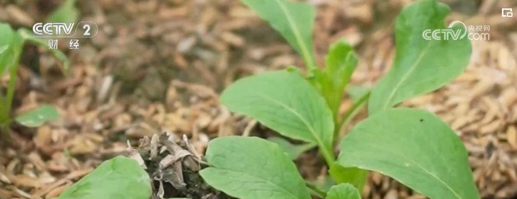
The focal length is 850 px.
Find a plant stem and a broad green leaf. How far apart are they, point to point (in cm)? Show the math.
Plant stem: pixel (12, 86), depth: about 48.2 cm
Broad green leaf: pixel (284, 107), depth: about 45.5 cm
Difference in the image plane: about 15.5 cm
Depth difference = 48.2 - 45.5 = 2.7 cm
Straight-line distance = sqrt(difference in the image plane^2 + depth difference^2) = sqrt(15.5^2 + 2.7^2) = 15.7 cm
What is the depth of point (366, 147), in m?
0.41
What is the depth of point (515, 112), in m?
0.50
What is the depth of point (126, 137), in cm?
50.9
